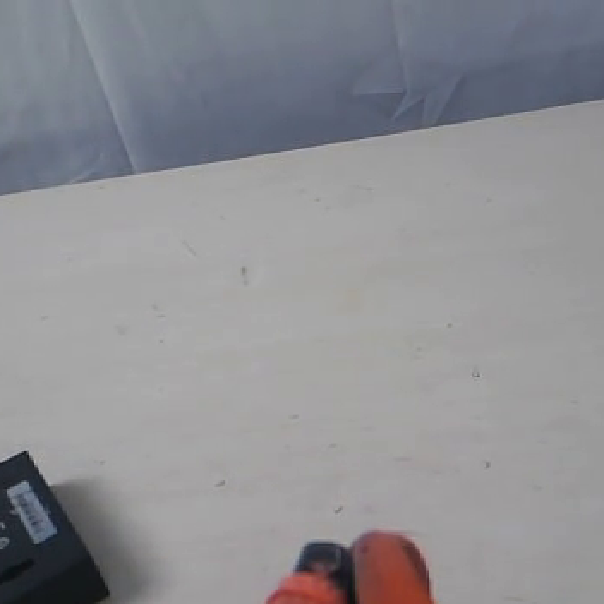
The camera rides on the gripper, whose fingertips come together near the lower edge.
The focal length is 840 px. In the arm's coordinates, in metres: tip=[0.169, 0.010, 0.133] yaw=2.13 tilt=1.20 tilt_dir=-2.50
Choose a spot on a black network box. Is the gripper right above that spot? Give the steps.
Black network box: pixel (6, 556)
Going straight down, the gripper lands: below the image
Gap right in the image ~ -0.157 m
Gap up in the image ~ 0.124 m
Image right, in the arm's axes = (cos(yaw), sin(yaw)) = (cos(2.13), sin(2.13)) = (-0.531, 0.848)
Image up, in the arm's axes = (-sin(yaw), cos(yaw)) = (-0.848, -0.531)
Move = gap right * image right + gap up * image up = -0.157 * (-0.531, 0.848) + 0.124 * (-0.848, -0.531) = (-0.022, -0.199) m
New position = tip + move = (0.169, 0.010) + (-0.022, -0.199) = (0.147, -0.189) m
Length of the move = sqrt((-0.022)**2 + (-0.199)**2) = 0.200 m
Lined up (within 0.02 m)? 0.200 >= 0.02, so no
